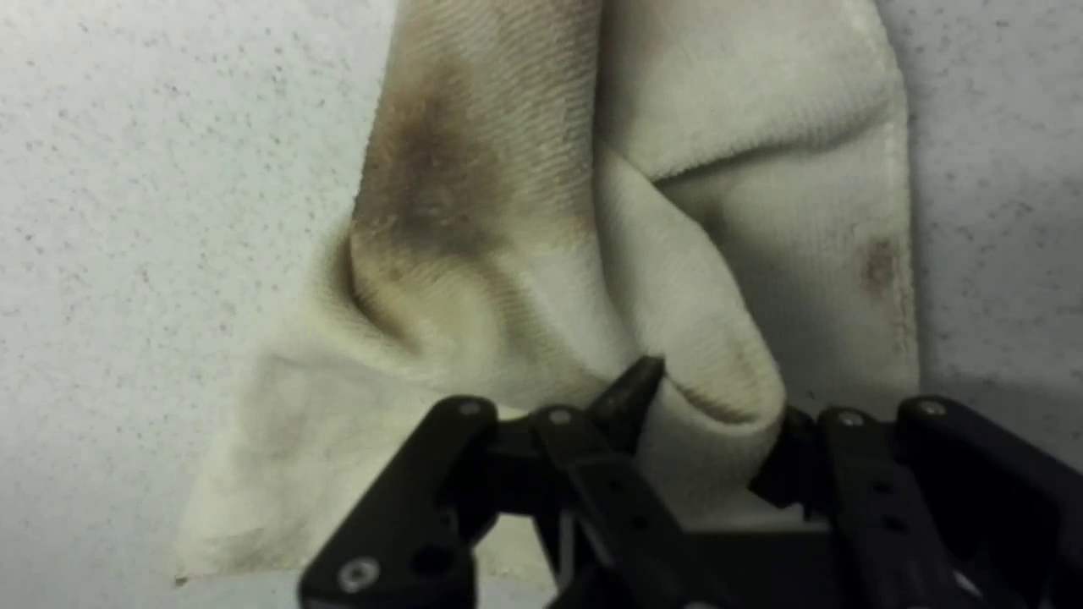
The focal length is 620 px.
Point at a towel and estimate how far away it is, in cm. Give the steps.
Location: (633, 195)
Edges: (301, 288), (909, 260)
Span in the image = √((909 − 301)² + (288 − 260)²) = 609 px
Real span ≈ 15.4 cm
Distance = focal length × real span / span in the image = 620 × 15.4 / 609 = 15.7 cm
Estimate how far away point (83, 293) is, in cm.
23.2
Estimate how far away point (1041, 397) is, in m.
0.158
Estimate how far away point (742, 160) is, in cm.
15.1
